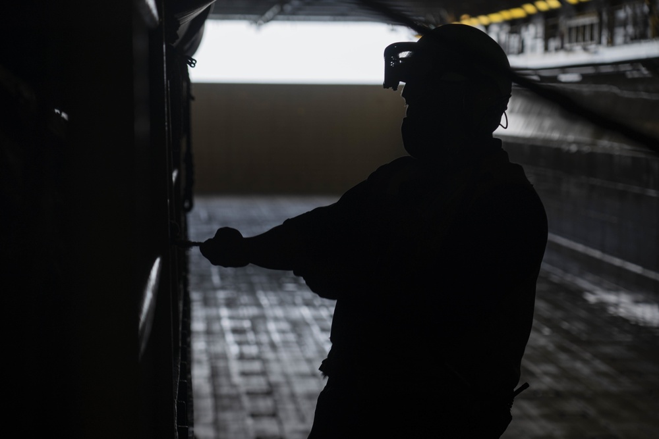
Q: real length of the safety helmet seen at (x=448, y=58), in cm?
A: 32 centimetres.
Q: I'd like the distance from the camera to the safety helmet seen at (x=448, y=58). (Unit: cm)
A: Its depth is about 307 centimetres.
